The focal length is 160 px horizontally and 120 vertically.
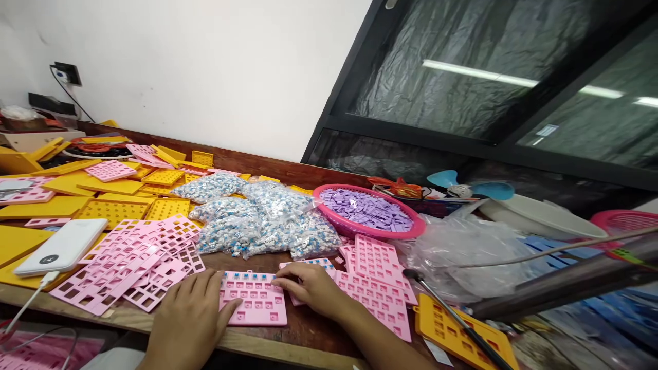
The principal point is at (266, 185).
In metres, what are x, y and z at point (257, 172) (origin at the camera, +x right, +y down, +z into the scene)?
(-0.043, -0.089, 0.818)

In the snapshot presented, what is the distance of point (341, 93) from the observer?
61.2cm

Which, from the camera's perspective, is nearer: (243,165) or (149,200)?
(149,200)

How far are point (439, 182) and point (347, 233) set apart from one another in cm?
64.5

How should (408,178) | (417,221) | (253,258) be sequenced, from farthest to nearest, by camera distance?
(408,178) → (417,221) → (253,258)

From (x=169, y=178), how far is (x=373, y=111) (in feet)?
3.204

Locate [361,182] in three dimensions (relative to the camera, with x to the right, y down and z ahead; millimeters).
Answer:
(474, -23, 807)

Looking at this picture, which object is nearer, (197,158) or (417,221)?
(417,221)

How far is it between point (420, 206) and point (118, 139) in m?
1.318

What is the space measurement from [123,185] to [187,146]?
1.230 feet

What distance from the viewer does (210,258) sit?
38.4 centimetres

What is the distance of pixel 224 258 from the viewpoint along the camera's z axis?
1.284ft

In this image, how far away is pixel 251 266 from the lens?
38.6 centimetres

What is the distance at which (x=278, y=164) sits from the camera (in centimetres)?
77.1

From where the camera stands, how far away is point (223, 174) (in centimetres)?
66.5

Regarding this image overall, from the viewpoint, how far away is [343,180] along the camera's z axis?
0.817 meters

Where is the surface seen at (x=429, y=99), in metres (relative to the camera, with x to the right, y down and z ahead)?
(0.700, -0.488, 0.696)

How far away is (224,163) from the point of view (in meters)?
0.814

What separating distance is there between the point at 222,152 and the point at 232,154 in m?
0.052

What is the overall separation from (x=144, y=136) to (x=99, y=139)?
170 millimetres

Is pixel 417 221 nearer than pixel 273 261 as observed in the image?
No

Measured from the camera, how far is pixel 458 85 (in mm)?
643

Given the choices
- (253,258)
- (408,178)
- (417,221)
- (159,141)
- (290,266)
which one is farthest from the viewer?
(408,178)
